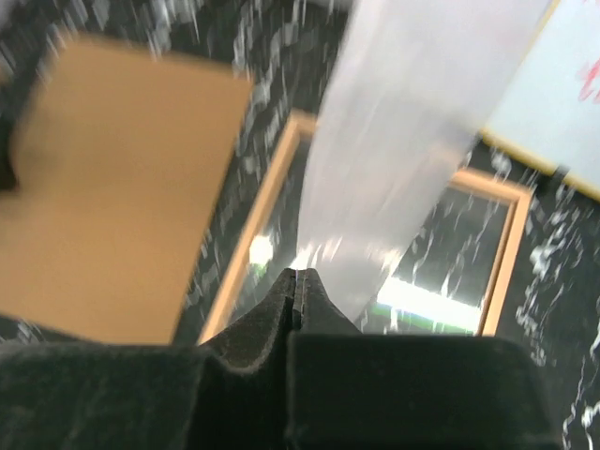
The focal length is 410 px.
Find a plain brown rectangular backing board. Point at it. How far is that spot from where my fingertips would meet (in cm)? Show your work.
Where the fingertips would meet: pixel (297, 277), depth ≈ 14.9 cm
Plain brown rectangular backing board: pixel (79, 258), depth ≈ 53.7 cm
Ahead = object depth − fingertip depth = 53.7 − 14.9 = 38.8 cm
Right of the fingertips ≈ -31.0 cm
Down from the fingertips ≈ 2.1 cm
Straight-line distance = √(ahead² + right² + down²) = √(38.8² + (-31.0)² + 2.1²) = 49.7 cm
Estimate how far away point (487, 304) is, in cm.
51.5
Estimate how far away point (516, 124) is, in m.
0.516
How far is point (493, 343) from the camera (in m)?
0.034
